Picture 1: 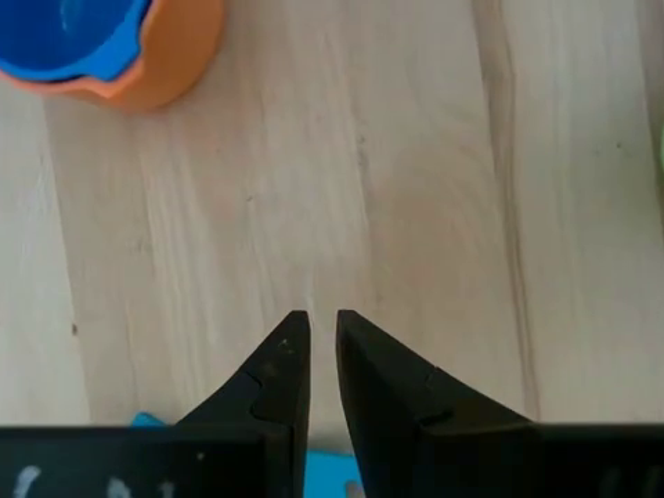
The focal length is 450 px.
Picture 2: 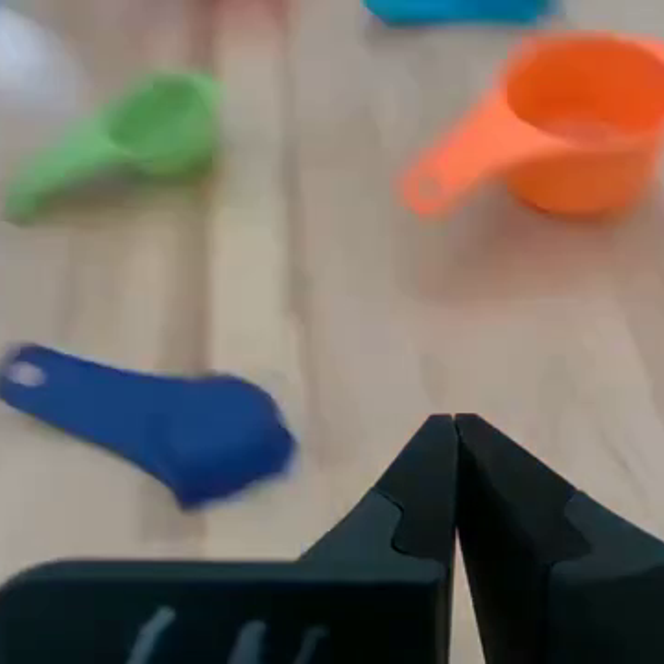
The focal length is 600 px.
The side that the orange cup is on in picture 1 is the left.
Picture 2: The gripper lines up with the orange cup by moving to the right.
